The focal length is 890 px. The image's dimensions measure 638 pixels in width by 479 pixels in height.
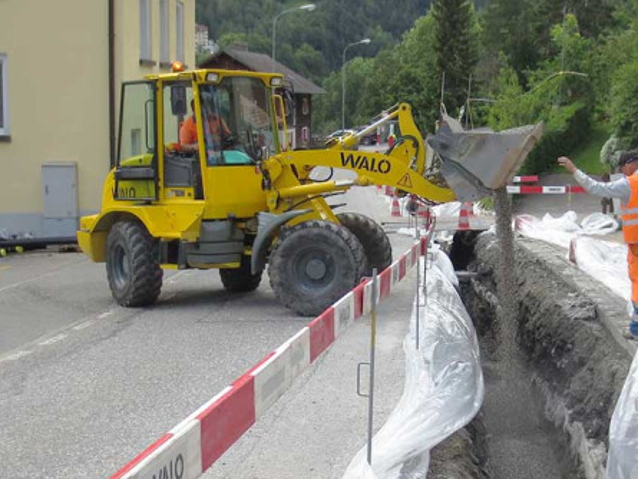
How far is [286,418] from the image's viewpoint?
5.91 meters

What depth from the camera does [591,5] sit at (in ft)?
163

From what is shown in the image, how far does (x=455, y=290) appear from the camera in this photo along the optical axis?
7.58 m

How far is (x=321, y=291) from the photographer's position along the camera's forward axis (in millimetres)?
9214

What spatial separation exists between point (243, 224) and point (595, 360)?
16.9 ft

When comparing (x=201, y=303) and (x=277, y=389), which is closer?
(x=277, y=389)

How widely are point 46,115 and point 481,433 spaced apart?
12539 millimetres

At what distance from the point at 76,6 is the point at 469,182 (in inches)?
419

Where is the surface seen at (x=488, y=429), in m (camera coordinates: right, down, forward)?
(1.23, 1.37, 6.40)

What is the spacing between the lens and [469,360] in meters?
5.80

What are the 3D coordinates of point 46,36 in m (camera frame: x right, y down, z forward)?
(-4.74, -3.59, 16.12)

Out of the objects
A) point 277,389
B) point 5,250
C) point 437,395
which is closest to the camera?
point 277,389

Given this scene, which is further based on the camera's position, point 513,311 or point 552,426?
point 513,311

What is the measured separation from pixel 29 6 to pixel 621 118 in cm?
1734

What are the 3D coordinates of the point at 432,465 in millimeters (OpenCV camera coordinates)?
(552, 1083, 4313)

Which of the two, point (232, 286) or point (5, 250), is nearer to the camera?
point (232, 286)

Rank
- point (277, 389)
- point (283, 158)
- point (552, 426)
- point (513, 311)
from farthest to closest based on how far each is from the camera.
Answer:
point (283, 158) → point (513, 311) → point (552, 426) → point (277, 389)

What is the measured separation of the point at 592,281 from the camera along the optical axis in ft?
27.7

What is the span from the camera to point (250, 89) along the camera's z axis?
1007 cm

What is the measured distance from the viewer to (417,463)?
13.4 feet

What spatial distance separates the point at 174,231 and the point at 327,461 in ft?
17.2

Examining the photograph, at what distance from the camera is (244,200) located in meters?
9.81

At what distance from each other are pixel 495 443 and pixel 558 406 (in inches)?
20.1
